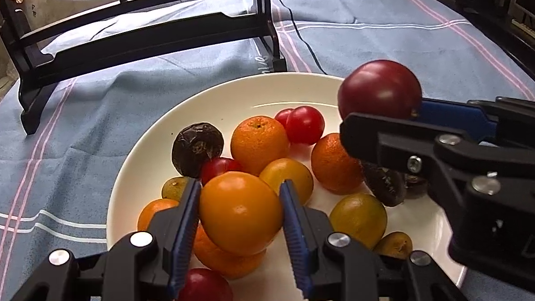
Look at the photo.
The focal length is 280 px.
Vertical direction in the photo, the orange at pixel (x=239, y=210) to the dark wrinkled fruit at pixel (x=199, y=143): up.
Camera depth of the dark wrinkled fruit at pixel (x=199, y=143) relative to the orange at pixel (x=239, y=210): farther.
